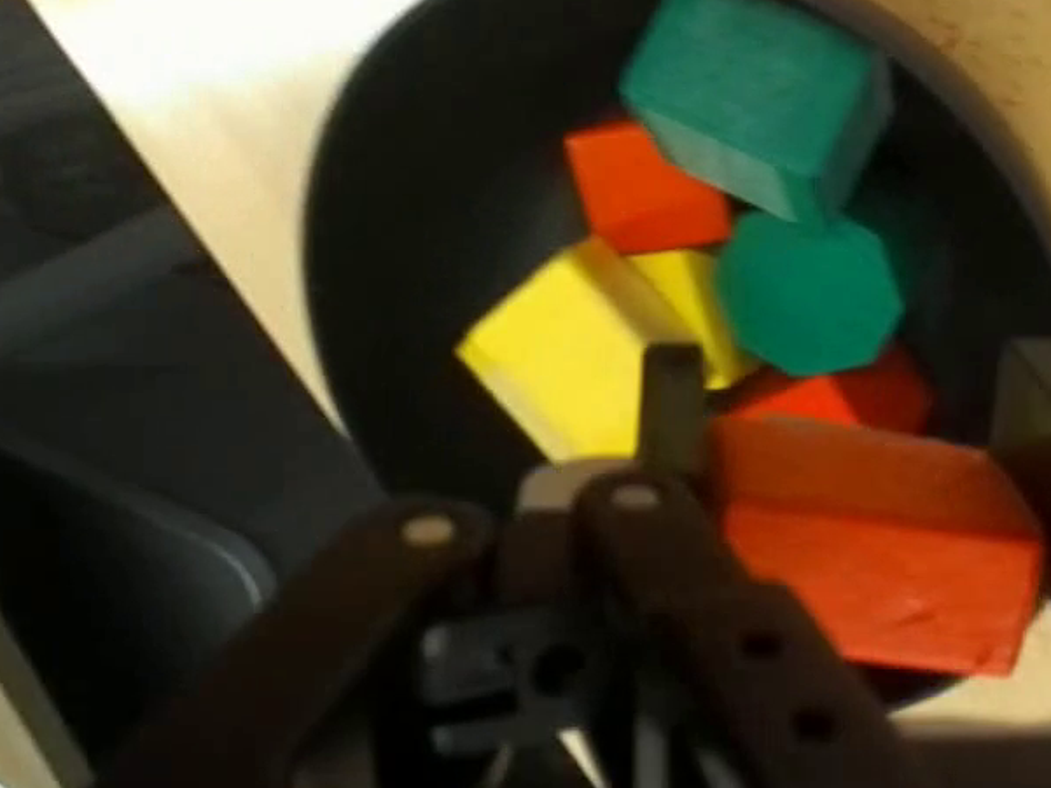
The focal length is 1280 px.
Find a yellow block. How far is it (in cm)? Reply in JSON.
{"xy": [556, 343], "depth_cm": 25.8}
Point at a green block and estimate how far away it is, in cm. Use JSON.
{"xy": [752, 89], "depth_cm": 22.2}
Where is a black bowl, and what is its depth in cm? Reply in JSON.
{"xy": [441, 203], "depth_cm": 28.4}
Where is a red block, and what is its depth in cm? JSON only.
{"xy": [658, 212], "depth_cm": 27.3}
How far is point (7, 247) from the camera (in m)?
1.711
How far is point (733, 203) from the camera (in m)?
0.268
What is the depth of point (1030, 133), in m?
0.267
